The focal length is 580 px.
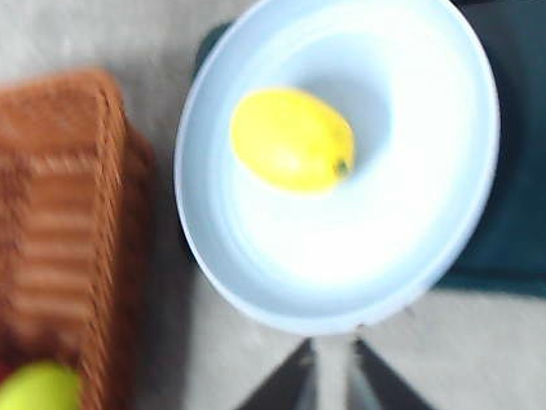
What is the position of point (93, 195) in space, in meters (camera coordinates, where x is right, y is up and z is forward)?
(-0.128, 0.006, 0.440)

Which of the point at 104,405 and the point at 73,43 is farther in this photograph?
the point at 73,43

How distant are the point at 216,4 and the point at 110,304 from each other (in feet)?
0.680

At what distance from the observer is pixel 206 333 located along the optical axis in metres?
0.380

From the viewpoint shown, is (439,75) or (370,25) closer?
(439,75)

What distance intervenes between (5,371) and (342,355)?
0.249m

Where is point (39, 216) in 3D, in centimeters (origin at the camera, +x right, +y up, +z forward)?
(-17.8, -1.0, 47.2)

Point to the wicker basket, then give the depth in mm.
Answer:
(23, 216), 482 mm

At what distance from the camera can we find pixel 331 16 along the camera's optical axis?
12.87 inches

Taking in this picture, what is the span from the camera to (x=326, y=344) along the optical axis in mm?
330

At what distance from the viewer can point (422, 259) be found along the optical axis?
0.923 ft

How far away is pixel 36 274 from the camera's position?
464 mm

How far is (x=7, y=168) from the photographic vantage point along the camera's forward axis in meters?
0.478

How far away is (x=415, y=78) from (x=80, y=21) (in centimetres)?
29.7

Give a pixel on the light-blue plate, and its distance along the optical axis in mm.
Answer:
(400, 192), 304 mm

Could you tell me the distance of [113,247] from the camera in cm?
35.2

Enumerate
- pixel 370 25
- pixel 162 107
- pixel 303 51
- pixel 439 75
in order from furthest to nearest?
pixel 162 107
pixel 303 51
pixel 370 25
pixel 439 75

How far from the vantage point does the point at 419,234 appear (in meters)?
0.292

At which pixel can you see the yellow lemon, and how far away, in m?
[290,140], 0.287 m

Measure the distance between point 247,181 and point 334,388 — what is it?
0.133 m
